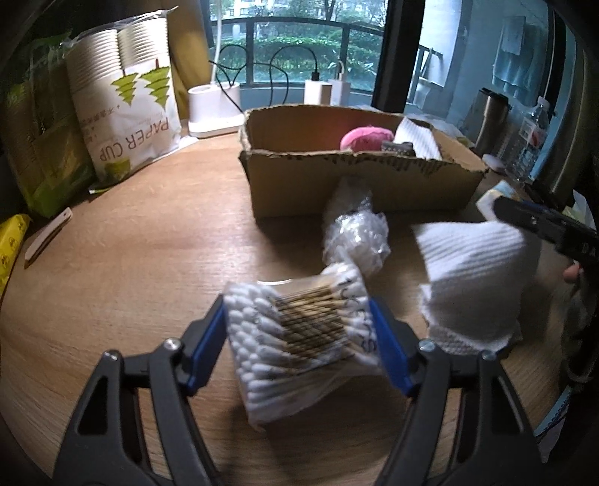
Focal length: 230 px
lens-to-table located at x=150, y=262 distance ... 16.2 centimeters
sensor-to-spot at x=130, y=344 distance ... 11.5 centimeters
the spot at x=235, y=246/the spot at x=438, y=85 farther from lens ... The spot at x=438, y=85
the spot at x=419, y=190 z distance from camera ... 19.3 centimeters
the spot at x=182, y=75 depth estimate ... 30.5 centimeters
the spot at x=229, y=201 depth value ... 21.8 centimeters
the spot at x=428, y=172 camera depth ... 17.5 centimeters
